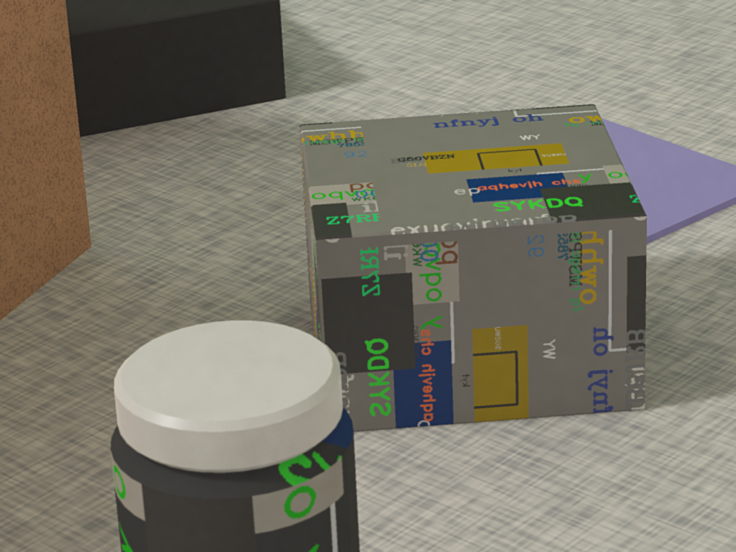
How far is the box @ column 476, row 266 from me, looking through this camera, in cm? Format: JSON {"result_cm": 75.1}
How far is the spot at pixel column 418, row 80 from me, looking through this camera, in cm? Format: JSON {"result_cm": 107.2}
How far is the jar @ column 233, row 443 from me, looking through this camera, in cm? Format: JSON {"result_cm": 57.0}
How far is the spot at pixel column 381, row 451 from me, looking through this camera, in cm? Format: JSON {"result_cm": 76.2}
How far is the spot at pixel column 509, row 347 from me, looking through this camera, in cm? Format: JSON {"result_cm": 76.5}
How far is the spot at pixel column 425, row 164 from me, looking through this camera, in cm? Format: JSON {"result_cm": 79.3}
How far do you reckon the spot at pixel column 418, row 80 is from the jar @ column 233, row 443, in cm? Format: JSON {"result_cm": 52.2}
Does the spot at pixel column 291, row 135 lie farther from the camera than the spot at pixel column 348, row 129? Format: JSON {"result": true}
